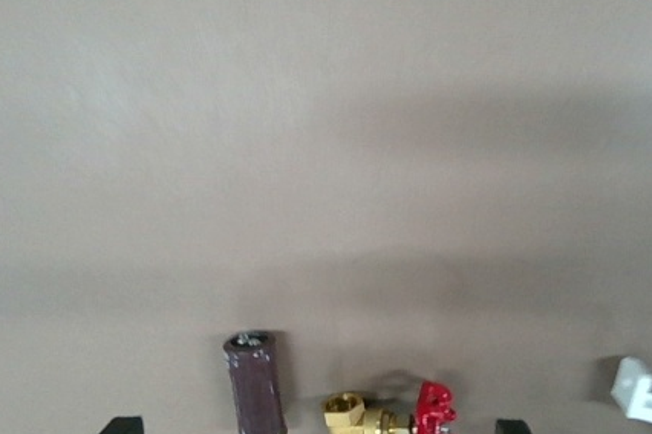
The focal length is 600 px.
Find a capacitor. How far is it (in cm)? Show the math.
Position in the image: (256, 390)
Edges: (232, 393), (279, 388)
Apparent span = √((279 − 232)² + (393 − 388)²) = 47 px
Actual span ≈ 2.6 cm
Depth = focal length × actual span ÷ apparent span = 600 × 2.6 ÷ 47 = 33.2 cm
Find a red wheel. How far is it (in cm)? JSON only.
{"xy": [435, 430], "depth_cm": 31.7}
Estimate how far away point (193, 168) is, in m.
0.330
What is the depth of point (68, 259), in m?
0.343
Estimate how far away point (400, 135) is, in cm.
32.2
